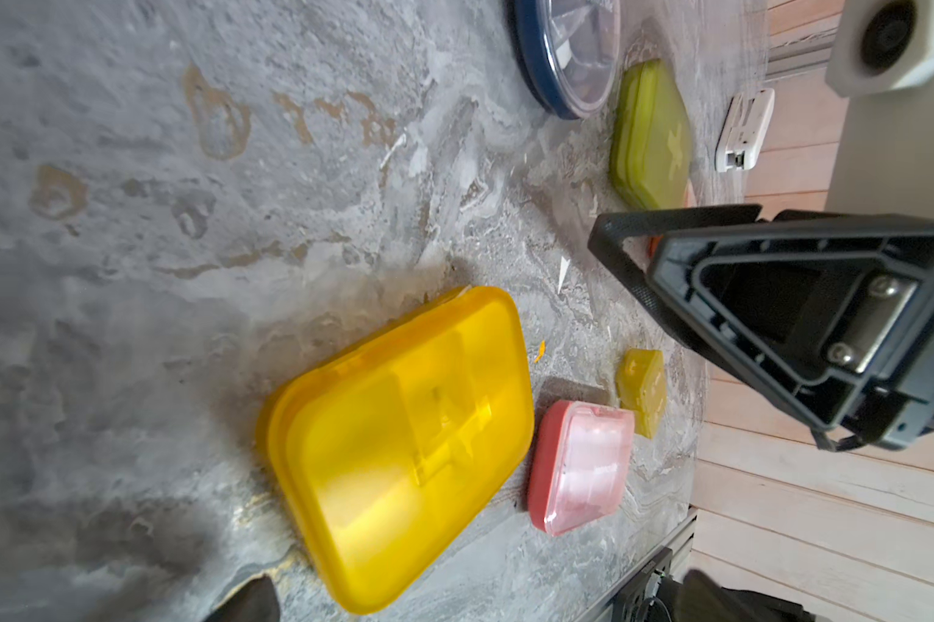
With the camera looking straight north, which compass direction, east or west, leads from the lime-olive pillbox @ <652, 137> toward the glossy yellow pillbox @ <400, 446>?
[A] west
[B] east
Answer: A
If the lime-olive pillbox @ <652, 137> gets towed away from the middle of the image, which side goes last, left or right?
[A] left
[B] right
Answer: A
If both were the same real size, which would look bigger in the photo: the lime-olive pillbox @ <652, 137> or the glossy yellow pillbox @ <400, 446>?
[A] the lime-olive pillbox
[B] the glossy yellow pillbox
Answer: B
